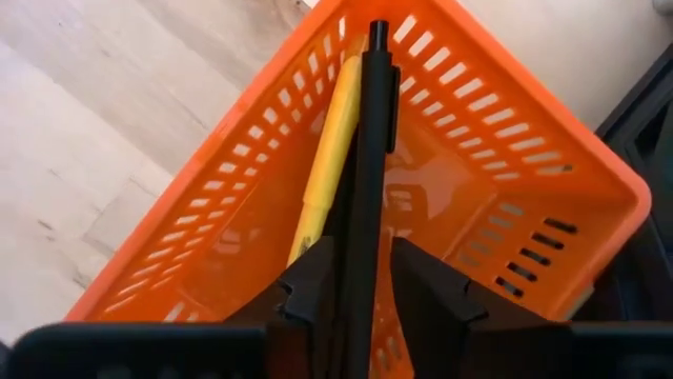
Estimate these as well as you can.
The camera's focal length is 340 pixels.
Is the separation between the orange bin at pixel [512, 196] and the tool tip below 0.05 metres? True or false?
=> False.
